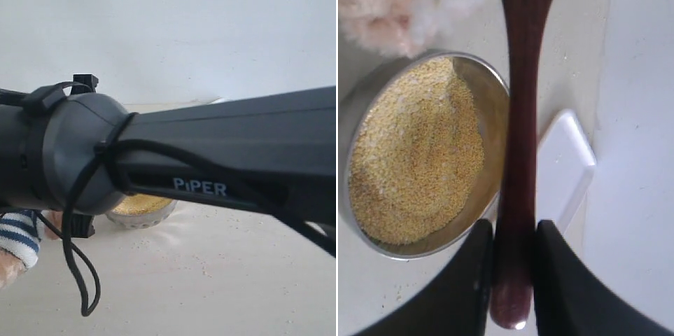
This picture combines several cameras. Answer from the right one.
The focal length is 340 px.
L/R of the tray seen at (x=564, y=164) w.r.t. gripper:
Right.
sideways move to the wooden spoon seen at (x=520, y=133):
Right by 0.2 centimetres.
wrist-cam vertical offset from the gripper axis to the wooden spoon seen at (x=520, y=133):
Up by 4.1 centimetres.
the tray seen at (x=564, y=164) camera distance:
50.0 centimetres.
